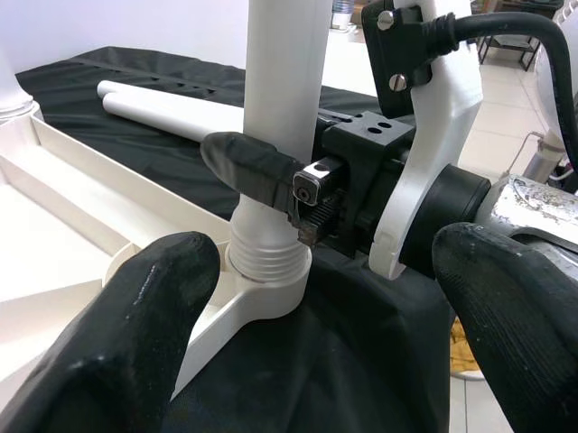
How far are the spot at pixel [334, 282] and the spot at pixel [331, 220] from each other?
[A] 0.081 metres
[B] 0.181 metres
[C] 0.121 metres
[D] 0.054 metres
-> A
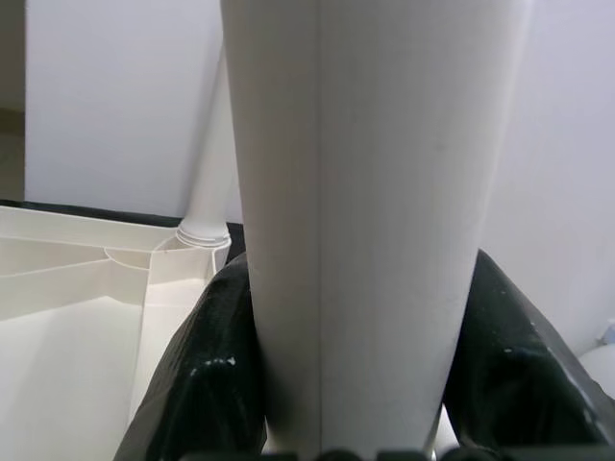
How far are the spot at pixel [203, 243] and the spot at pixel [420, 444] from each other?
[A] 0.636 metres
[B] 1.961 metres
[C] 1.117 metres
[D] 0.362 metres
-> D
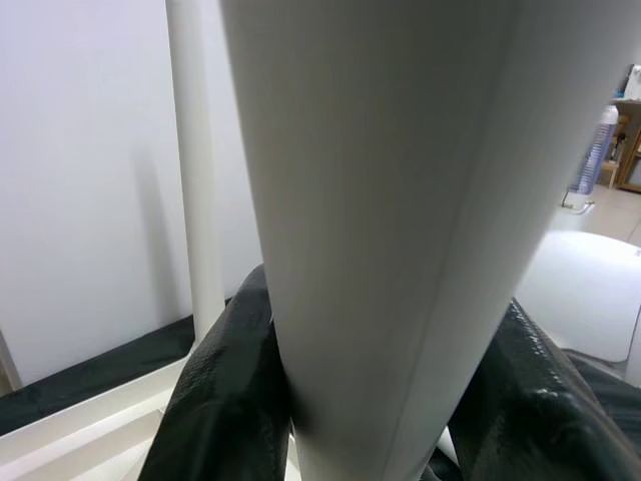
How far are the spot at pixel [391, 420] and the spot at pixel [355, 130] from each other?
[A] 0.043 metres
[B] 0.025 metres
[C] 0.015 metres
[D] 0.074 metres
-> A
